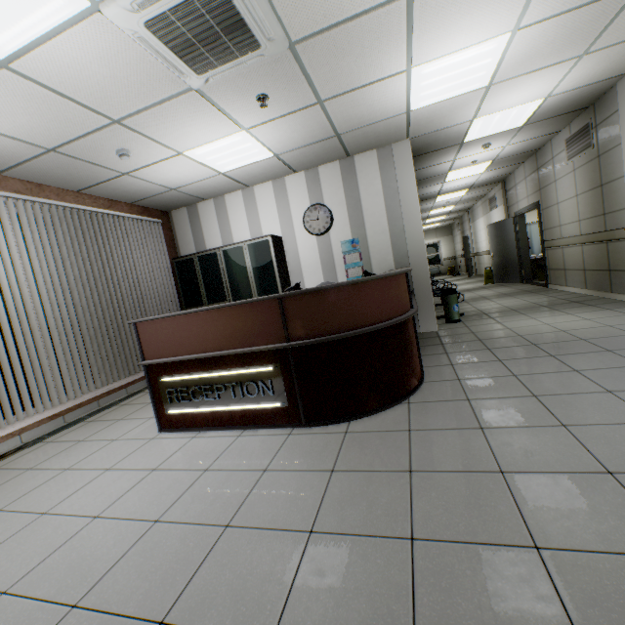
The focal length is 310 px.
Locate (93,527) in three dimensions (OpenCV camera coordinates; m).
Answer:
(-1.37, 1.35, 1.96)

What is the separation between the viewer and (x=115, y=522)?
6.44ft

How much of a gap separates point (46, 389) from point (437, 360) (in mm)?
4957

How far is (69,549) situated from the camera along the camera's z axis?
1.81m

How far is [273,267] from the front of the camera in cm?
567

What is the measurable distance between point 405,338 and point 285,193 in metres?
4.12

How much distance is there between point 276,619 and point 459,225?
802 inches

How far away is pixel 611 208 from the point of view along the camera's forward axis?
5160 mm

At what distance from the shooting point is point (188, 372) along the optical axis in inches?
120

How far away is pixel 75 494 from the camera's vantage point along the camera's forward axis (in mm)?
2379

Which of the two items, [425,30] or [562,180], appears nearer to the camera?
[425,30]

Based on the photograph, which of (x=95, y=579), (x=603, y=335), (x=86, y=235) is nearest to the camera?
(x=95, y=579)

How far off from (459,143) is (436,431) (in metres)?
5.69

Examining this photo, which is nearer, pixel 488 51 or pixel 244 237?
pixel 488 51

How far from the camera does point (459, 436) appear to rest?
2205mm

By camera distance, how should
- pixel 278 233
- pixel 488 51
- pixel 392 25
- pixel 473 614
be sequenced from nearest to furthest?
pixel 473 614, pixel 392 25, pixel 488 51, pixel 278 233

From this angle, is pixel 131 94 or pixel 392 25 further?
pixel 131 94

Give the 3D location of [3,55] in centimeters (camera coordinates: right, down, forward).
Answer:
(-226, -188, 229)

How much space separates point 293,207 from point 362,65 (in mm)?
2991

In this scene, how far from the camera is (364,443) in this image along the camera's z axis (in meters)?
2.33

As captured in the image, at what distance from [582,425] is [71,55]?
4.54 metres

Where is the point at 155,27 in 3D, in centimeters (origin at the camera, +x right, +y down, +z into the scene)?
(-112, -203, 223)

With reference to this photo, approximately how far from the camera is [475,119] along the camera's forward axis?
4.96m
